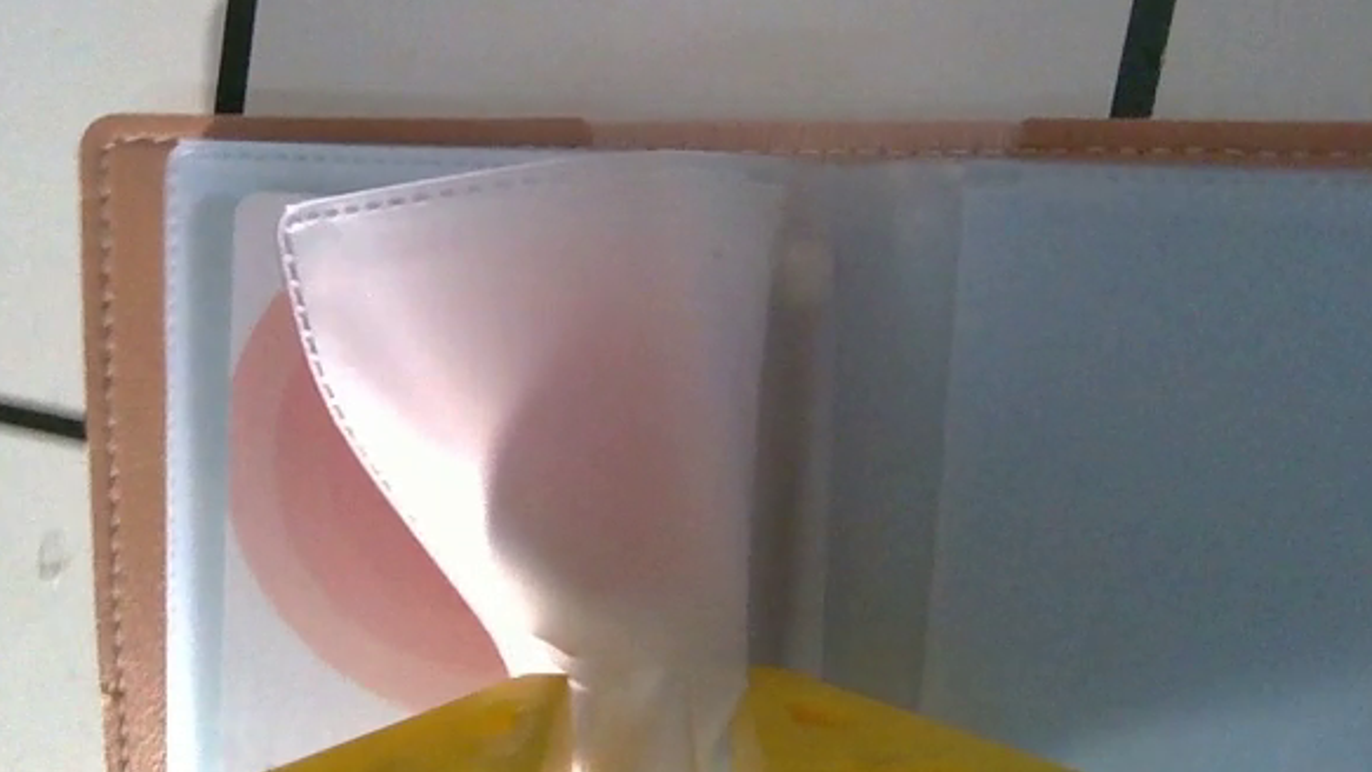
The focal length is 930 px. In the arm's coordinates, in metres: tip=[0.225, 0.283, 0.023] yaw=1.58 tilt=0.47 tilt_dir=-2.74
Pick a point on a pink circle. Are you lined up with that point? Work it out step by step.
Pink circle: at (311, 556)
Spot straight below the gripper: (648, 720)
Error right in the image ≈ -0.042 m
Error up in the image ≈ 0.013 m
Image right, in the arm's axes = (cos(yaw), sin(yaw)) = (cos(1.58), sin(1.58)) = (-0.009, 1.000)
Image up, in the arm's axes = (-sin(yaw), cos(yaw)) = (-1.000, -0.009)
Move = error right · image right + error up · image up = -0.042 · (-0.009, 1.000) + 0.013 · (-1.000, -0.009) = (-0.013, -0.042) m
New position = tip + move = (0.225, 0.283) + (-0.013, -0.042) = (0.212, 0.241) m
Distance to move = √((-0.013)² + (-0.042)²) = 0.044 m
Lined up (within 0.02 m)? 0.044 ≥ 0.02, so no
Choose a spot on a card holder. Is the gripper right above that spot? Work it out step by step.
Card holder: at (107, 509)
Spot straight below the gripper: (648, 720)
Error right in the image ≈ -0.072 m
Error up in the image ≈ 0.019 m
Image right, in the arm's axes = (cos(yaw), sin(yaw)) = (cos(1.58), sin(1.58)) = (-0.009, 1.000)
Image up, in the arm's axes = (-sin(yaw), cos(yaw)) = (-1.000, -0.009)
Move = error right · image right + error up · image up = -0.072 · (-0.009, 1.000) + 0.019 · (-1.000, -0.009) = (-0.018, -0.072) m
New position = tip + move = (0.225, 0.283) + (-0.018, -0.072) = (0.207, 0.211) m
Distance to move = √((-0.018)² + (-0.072)²) = 0.074 m
Lined up (within 0.02 m)? 0.074 ≥ 0.02, so no
